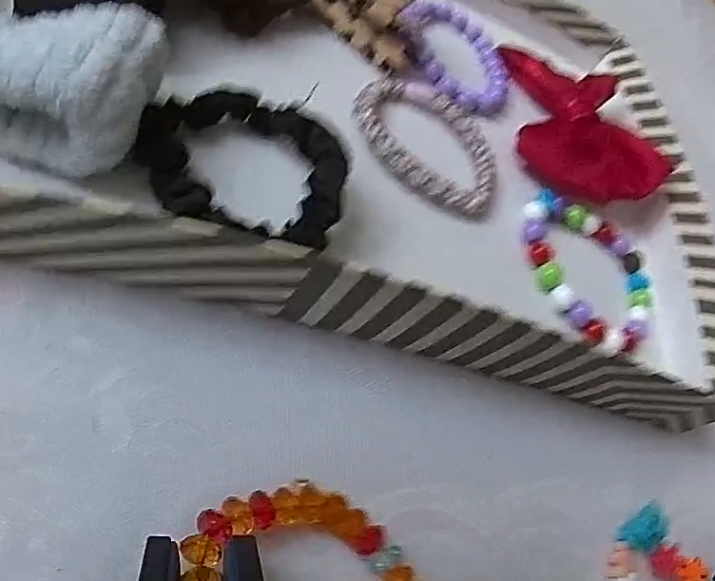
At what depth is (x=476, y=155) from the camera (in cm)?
23.5

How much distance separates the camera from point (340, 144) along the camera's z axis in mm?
177

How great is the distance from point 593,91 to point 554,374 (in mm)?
170

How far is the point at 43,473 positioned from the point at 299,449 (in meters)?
0.066

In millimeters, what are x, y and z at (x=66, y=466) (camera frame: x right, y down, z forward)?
(-69, 41, 122)

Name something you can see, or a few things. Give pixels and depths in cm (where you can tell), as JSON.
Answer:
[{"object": "amber bead bracelet", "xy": [384, 574]}, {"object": "striped tray", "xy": [51, 232], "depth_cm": 12.5}, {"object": "multicolour bead bracelet", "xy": [593, 270]}, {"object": "black scrunchie", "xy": [251, 165], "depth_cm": 18.6}, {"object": "purple bead bracelet", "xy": [460, 51]}, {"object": "red bow scrunchie", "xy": [584, 137], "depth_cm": 24.8}]

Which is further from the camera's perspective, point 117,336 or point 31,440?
point 117,336

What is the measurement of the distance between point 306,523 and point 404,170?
0.126 metres

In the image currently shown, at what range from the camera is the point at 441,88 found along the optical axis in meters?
0.246

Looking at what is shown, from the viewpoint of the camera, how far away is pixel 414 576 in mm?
145

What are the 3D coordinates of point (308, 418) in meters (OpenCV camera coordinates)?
(-0.013, 0.034, 0.154)

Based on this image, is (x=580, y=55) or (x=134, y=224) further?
(x=580, y=55)

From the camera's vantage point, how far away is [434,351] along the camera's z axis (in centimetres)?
17.4

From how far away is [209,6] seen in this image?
204mm

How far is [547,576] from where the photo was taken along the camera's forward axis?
0.164 m

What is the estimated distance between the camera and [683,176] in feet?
0.840

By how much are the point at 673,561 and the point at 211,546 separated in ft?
0.539

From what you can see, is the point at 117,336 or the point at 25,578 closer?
the point at 25,578
